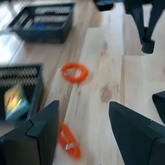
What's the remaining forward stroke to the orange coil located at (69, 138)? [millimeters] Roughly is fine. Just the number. 84
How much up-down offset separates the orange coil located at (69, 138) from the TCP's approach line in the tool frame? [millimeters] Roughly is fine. 96 down
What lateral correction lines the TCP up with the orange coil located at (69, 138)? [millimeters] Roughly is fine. 11 to the left
